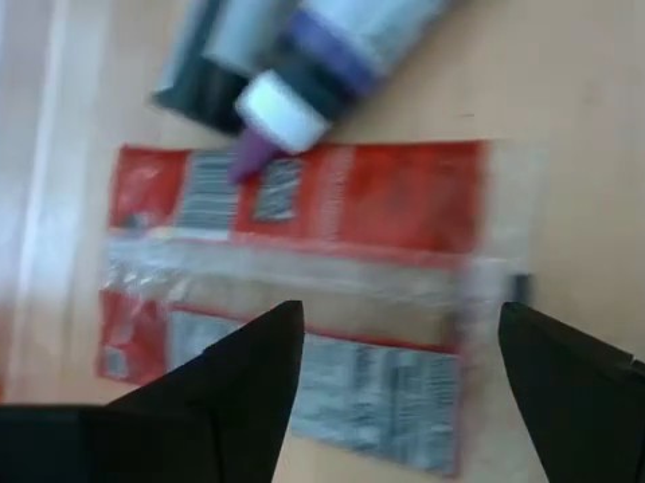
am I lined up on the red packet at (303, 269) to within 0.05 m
Yes.

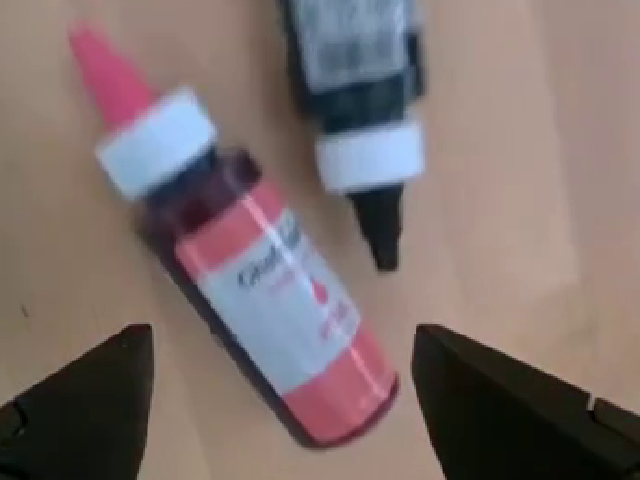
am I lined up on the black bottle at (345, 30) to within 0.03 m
No.

